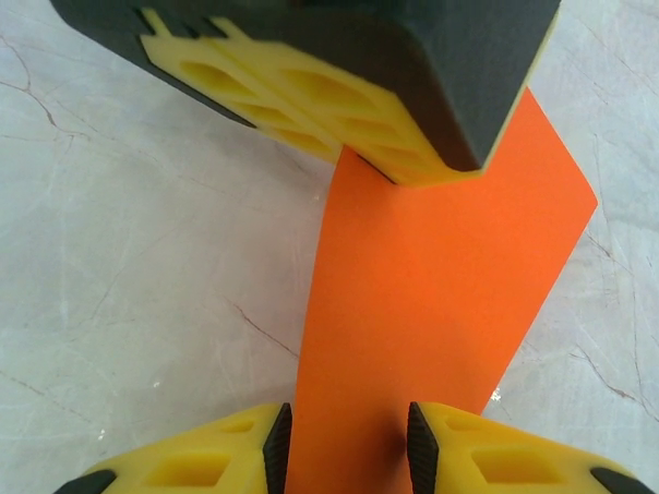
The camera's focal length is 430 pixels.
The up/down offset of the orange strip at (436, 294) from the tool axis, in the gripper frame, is 0.01 meters up.
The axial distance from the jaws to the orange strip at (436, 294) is 0.04 meters.
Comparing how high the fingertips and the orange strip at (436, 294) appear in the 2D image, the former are lower.
